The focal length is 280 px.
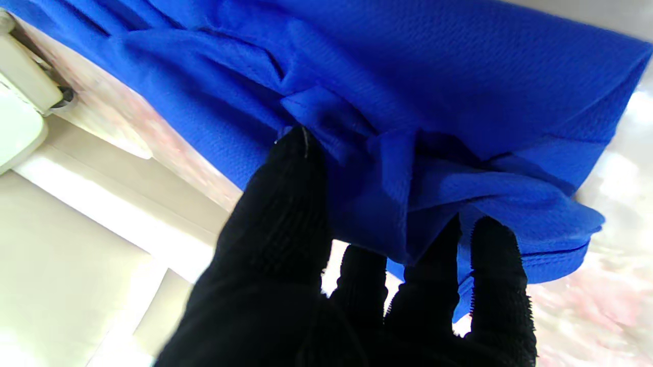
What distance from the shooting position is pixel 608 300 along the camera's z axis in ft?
0.464

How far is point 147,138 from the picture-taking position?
48.5 centimetres

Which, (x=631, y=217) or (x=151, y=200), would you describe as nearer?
(x=631, y=217)

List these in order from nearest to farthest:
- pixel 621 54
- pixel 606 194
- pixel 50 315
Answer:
pixel 621 54 → pixel 606 194 → pixel 50 315

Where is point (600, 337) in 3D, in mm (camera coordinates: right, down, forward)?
(165, 91, 166)

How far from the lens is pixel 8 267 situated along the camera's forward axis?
461 mm

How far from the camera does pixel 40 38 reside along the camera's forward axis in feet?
1.354

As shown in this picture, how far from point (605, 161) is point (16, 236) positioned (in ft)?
2.524

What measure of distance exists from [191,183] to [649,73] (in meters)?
0.617

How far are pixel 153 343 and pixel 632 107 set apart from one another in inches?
23.88

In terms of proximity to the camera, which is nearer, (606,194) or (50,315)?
(606,194)

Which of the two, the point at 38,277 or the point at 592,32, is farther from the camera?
the point at 38,277

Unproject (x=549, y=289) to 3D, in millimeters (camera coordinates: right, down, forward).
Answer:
(129, 60, 161)

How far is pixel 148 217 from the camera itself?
1.730 feet

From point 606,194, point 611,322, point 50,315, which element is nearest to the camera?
point 606,194

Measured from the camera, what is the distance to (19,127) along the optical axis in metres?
0.550

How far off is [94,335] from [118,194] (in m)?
0.247

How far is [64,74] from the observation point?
1.620 ft

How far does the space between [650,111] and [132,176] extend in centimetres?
69.6

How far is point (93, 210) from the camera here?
0.527 metres

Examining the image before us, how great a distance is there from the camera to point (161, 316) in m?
0.480

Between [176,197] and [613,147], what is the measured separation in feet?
2.037

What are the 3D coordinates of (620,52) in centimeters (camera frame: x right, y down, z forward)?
(7.5, -3.5, 7.0)
